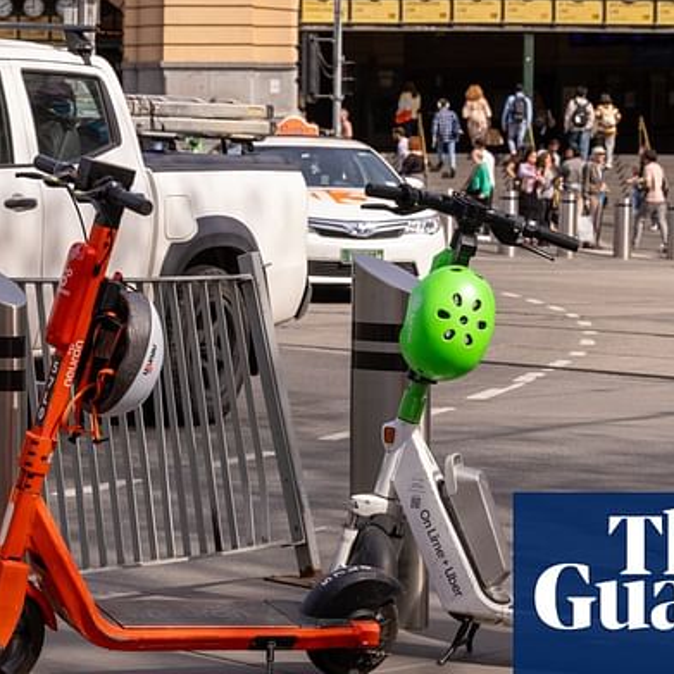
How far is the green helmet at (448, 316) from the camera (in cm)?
650.8
